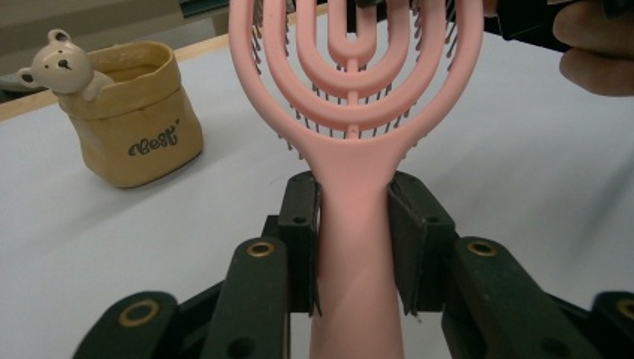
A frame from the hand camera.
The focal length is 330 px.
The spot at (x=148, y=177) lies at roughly 0.234 m from the camera.
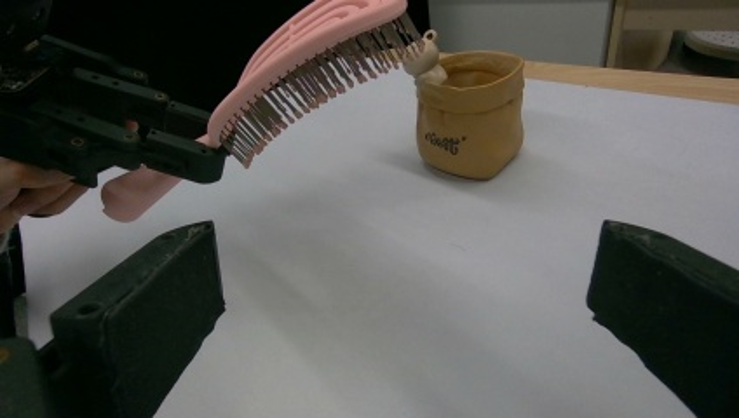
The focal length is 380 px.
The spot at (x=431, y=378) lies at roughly 0.184 m from the camera.
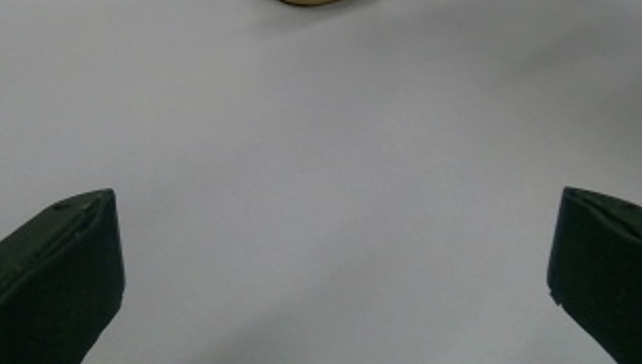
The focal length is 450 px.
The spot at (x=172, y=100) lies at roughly 0.211 m from the camera.
